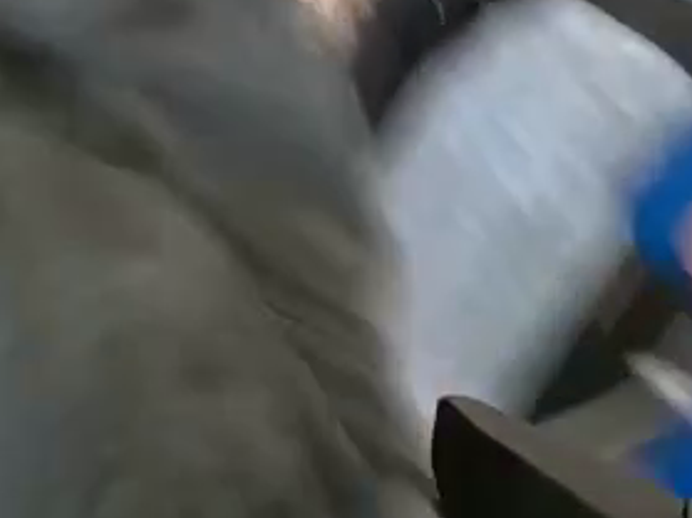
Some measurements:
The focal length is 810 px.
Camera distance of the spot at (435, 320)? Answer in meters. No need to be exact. 2.74 m
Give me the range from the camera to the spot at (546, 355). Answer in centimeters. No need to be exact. 247 cm
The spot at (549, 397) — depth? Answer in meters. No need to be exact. 2.46 m
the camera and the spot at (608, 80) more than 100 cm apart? yes
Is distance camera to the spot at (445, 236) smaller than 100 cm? no
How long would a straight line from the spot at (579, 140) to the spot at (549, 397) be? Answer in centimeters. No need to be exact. 74 cm
